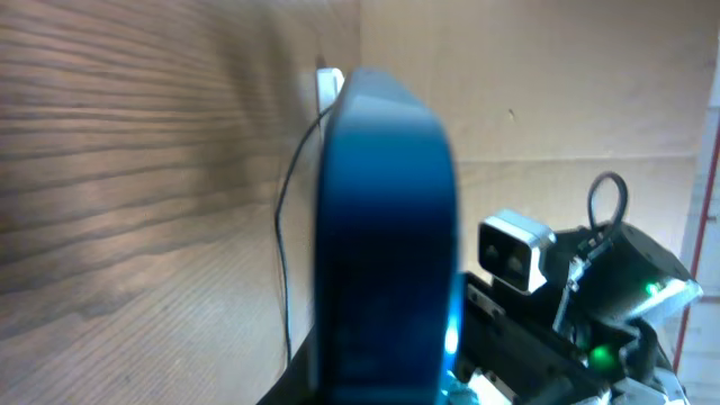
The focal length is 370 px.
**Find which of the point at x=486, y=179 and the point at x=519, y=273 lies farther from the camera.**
The point at x=486, y=179.

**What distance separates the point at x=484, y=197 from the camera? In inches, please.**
37.1 in.

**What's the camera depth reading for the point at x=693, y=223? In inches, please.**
105.8 in.

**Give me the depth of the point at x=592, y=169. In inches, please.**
34.5 in.

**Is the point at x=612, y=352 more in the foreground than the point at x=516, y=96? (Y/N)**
Y.

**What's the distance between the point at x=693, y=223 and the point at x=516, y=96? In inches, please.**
110.5 in.

